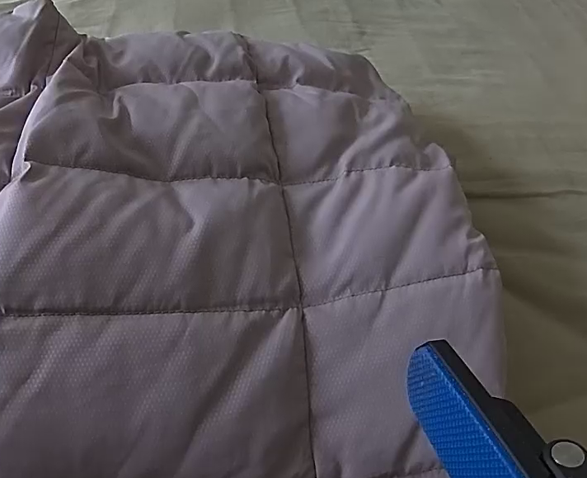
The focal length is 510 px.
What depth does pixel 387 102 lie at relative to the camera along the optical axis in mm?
319

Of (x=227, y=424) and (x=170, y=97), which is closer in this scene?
(x=227, y=424)

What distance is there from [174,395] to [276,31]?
1.414 ft

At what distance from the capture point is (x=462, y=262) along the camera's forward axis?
23.7 centimetres

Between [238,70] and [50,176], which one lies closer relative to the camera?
[50,176]

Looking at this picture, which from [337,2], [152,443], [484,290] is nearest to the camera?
[152,443]

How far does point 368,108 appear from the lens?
12.04 inches

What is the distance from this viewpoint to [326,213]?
9.74 inches

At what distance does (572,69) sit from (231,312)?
1.807ft

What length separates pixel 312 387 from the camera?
19.6 centimetres

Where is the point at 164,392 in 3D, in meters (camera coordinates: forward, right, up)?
(0.179, -0.045, -0.056)

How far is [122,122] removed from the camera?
0.800 feet

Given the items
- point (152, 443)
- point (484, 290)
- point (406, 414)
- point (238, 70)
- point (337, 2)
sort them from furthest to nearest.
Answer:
point (337, 2)
point (238, 70)
point (484, 290)
point (406, 414)
point (152, 443)

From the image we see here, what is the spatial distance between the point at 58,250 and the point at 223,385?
0.08 m

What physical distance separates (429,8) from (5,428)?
628 millimetres

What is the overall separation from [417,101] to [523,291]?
20.9 centimetres

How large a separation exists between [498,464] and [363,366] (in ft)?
0.42

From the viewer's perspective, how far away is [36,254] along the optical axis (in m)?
0.19

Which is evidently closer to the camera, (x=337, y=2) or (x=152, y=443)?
(x=152, y=443)

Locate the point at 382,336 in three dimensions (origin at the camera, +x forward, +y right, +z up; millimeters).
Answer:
(212, 38, -40)

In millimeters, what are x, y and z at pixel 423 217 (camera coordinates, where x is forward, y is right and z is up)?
(251, 65, 10)

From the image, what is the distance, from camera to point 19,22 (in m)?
0.27

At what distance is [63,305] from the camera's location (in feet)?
0.60
